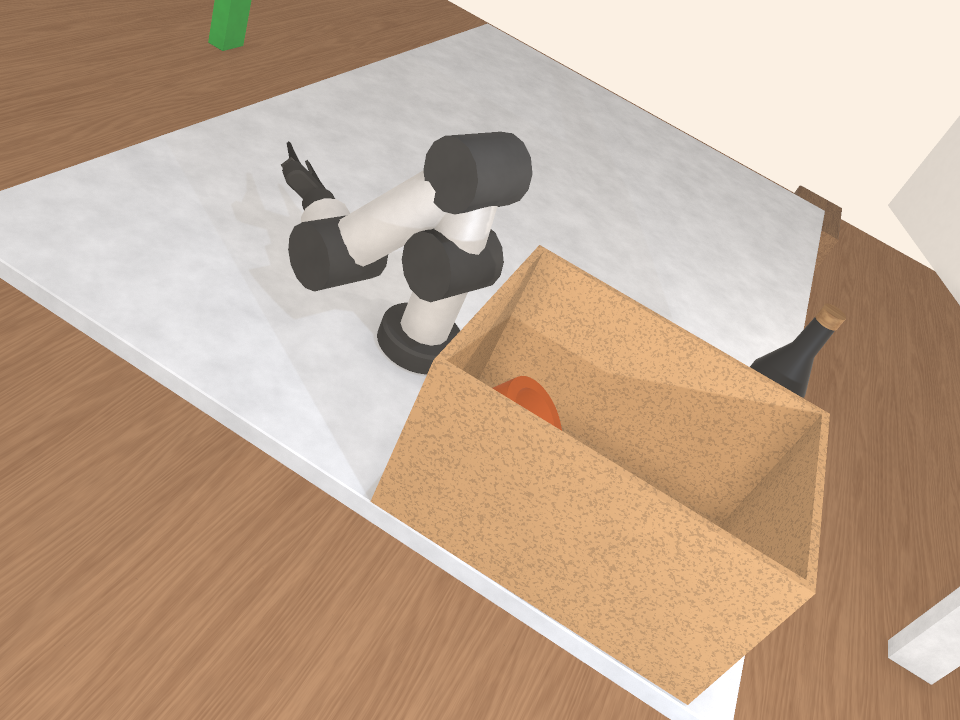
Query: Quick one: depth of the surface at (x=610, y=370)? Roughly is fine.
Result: 1015 mm.
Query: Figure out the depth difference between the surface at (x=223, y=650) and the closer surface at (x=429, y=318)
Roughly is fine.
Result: 586 mm.
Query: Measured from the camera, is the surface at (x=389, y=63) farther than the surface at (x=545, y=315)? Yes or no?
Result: Yes.
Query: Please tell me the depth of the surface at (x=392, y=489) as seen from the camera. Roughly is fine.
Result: 852 mm.
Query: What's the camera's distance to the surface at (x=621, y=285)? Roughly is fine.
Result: 1442 mm.
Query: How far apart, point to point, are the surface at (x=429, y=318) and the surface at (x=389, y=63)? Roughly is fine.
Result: 1008 mm.
